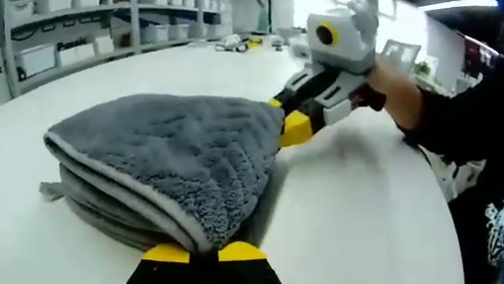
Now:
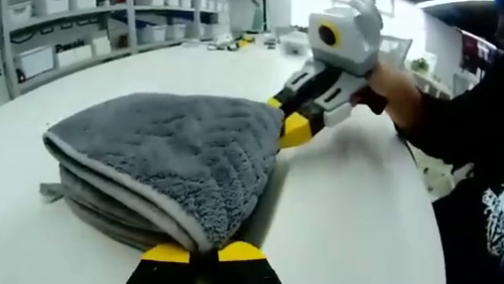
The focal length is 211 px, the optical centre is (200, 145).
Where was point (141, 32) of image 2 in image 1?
[144, 31]
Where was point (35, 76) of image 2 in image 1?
[36, 75]
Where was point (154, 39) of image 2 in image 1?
[157, 38]
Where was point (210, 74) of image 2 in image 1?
[225, 77]
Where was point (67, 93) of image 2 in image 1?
[73, 93]
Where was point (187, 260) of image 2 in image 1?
on the gripper
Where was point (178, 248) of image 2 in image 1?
on the gripper
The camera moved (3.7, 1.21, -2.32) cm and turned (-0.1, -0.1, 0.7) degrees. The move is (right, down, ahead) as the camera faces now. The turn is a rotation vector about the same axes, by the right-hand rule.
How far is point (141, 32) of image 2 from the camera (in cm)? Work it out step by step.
Match in image 1: (144, 31)
Lens distortion: too large to triangulate
Depth ≈ 297.7 cm
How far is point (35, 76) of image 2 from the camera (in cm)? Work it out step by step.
Match in image 1: (36, 75)
Lens distortion: too large to triangulate
Depth ≈ 169.0 cm
